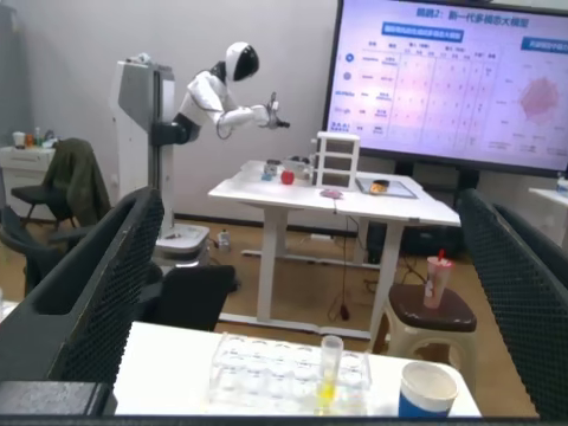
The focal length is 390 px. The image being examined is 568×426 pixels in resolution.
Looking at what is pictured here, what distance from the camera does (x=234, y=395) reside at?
0.59 meters

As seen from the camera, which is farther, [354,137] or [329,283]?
[329,283]

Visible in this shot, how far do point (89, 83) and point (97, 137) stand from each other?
47.0 cm

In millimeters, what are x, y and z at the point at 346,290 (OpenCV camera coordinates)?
(407, 507, 2514)

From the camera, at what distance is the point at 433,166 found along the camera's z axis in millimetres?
3160

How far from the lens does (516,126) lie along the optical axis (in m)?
2.84

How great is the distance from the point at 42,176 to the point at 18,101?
0.74 meters

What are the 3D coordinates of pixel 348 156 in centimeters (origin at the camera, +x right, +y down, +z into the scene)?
(34.7, -30.2, 207.4)

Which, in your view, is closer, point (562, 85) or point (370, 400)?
point (370, 400)

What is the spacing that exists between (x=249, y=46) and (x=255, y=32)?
3.946 feet

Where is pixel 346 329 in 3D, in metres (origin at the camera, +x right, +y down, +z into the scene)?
(0.331, 0.620, 2.037)

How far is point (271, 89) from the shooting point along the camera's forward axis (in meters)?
3.25

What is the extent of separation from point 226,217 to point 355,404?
10.320 feet

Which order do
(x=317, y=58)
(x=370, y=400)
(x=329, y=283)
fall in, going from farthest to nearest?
1. (x=317, y=58)
2. (x=329, y=283)
3. (x=370, y=400)

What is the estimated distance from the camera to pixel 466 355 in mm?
1356

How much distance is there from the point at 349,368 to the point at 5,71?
3701 millimetres

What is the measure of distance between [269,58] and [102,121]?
1.59 m

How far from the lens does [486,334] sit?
84.68 inches

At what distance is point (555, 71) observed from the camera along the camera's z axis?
8.848 ft

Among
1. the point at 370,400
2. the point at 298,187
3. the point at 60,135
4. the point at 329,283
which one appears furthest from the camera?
the point at 60,135

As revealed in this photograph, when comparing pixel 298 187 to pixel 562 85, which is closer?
pixel 298 187

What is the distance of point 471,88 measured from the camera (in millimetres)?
2790

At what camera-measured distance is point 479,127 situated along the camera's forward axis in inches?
113.02
